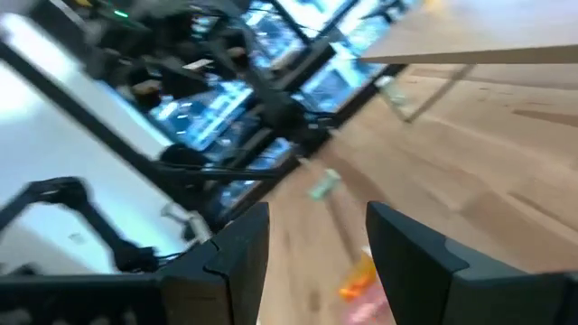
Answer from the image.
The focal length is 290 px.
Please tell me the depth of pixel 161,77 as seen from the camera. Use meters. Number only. 0.369
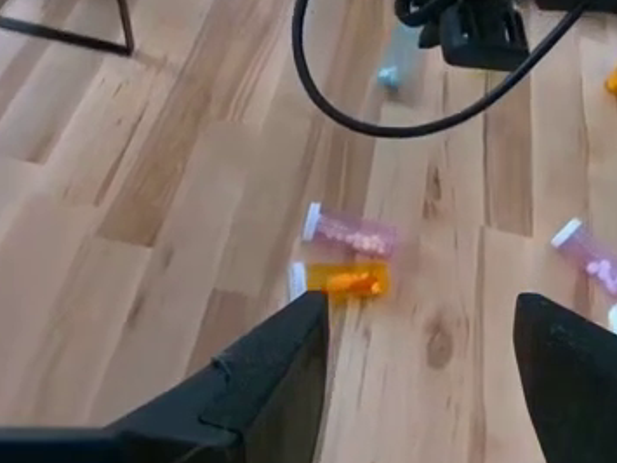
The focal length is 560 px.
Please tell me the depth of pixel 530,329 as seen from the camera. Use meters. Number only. 0.093
